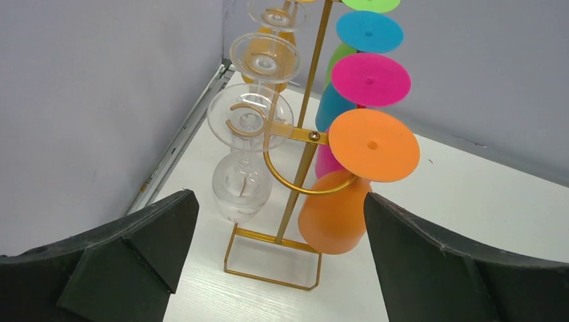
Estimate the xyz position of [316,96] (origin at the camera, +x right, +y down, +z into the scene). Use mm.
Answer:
(71, -173, 741)

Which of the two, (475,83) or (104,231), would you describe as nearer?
(104,231)

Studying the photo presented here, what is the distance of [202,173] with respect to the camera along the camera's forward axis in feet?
1.896

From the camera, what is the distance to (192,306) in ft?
1.495

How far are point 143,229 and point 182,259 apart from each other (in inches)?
1.58

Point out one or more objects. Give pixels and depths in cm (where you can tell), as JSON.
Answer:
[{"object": "clear glass", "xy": [241, 184]}, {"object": "metal rail", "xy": [178, 137], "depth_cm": 63.6}, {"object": "orange glass", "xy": [333, 221]}]

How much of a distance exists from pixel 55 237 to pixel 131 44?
0.958 feet

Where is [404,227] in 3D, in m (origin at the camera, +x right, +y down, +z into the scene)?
(0.038, 0.021, 0.096)

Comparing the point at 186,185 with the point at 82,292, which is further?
the point at 186,185

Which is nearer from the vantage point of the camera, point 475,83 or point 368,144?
point 368,144

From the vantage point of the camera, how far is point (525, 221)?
25.50 inches

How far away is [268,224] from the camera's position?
545 mm

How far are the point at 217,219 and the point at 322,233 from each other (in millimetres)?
277

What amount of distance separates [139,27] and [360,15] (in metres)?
0.319

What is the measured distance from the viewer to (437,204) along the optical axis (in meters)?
0.632

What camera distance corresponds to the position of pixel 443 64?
1.992ft

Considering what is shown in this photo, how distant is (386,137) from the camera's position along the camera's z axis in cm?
23.6

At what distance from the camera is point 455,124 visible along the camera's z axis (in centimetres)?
72.1
